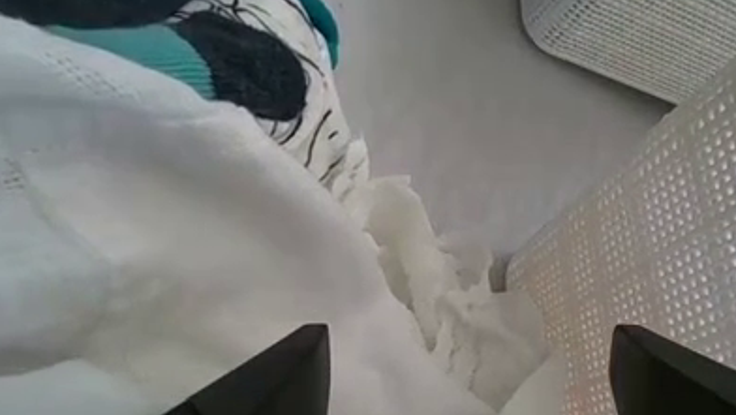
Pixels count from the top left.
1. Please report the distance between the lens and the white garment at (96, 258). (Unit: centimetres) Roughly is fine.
10 cm
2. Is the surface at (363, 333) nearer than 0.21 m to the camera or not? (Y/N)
Y
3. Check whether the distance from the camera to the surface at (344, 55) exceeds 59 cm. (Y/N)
N
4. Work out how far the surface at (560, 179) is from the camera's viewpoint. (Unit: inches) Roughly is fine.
13 in
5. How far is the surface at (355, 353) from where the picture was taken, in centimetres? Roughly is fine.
16 cm
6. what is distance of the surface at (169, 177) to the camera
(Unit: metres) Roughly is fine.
0.11 m
